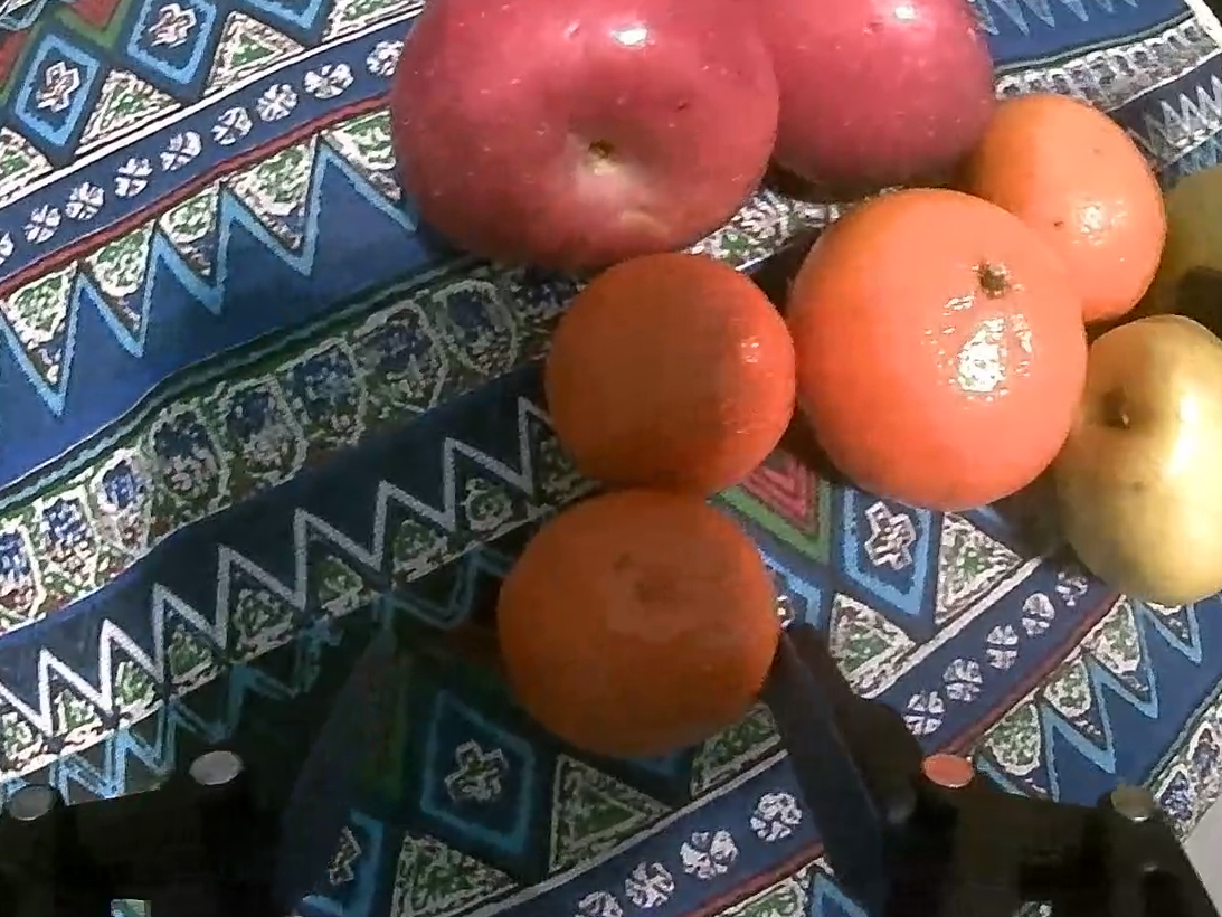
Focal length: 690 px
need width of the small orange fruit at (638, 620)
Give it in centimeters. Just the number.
4.5
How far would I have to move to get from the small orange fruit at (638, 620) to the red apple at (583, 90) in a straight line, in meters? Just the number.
0.082
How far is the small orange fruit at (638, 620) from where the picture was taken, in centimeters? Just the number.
9.9
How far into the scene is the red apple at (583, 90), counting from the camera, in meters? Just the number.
0.097
